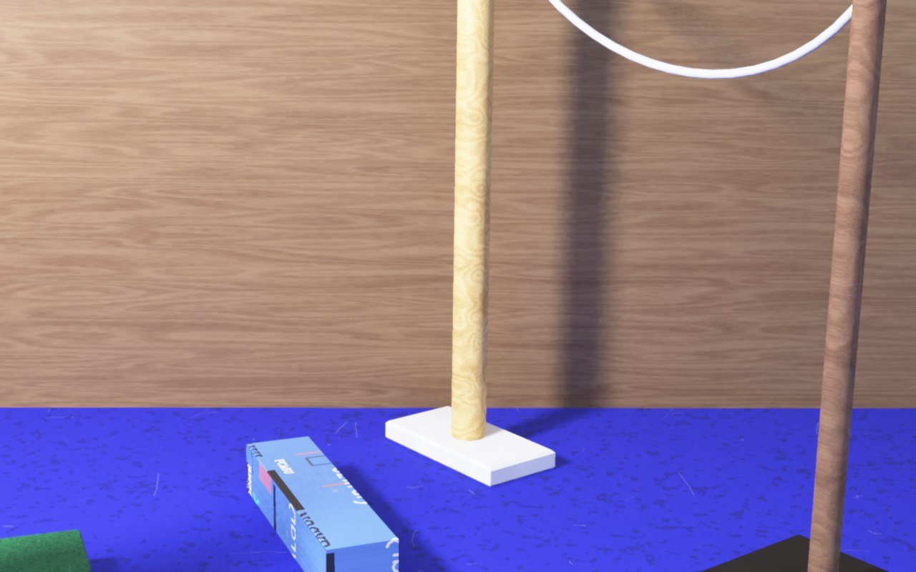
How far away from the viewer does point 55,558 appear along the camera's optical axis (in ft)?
2.987

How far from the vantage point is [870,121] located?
0.835m

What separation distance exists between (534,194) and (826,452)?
40.8 centimetres

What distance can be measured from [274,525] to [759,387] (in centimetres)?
45.4

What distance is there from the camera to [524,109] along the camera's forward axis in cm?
120.6

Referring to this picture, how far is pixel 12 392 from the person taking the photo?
1248mm

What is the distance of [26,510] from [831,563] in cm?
53.2

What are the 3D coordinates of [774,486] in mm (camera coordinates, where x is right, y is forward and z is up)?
(228, 1111, -145)

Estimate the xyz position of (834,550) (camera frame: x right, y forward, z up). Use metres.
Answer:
(0.219, 0.898, -0.154)

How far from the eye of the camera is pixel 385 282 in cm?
123.7

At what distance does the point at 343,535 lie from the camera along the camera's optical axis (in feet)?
3.051

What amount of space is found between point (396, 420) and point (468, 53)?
11.61 inches

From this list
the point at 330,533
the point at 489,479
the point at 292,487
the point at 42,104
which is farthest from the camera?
the point at 42,104

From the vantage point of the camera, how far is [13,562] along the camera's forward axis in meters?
0.904

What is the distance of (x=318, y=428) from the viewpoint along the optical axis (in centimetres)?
121.4

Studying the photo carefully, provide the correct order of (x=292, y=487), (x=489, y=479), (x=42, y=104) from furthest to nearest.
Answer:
(x=42, y=104), (x=489, y=479), (x=292, y=487)

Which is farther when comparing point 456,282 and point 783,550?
point 456,282

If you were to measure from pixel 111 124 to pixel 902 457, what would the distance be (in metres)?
0.659

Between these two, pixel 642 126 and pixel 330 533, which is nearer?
pixel 330 533

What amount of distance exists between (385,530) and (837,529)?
0.878 ft

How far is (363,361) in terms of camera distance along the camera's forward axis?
4.112 ft

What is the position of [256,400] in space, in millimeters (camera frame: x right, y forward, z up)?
(-164, 1258, -94)
